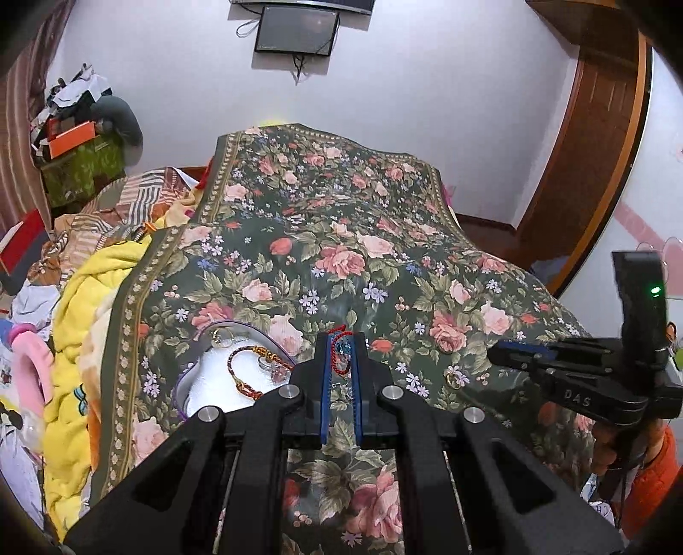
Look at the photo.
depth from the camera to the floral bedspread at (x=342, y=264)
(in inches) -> 12.4 in
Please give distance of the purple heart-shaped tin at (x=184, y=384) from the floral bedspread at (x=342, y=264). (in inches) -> 8.6 in
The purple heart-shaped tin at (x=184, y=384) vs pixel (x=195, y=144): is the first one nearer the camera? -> Yes
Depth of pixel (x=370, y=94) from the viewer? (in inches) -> 49.4 in
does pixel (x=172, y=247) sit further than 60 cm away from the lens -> No
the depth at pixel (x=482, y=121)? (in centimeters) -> 142.0 cm
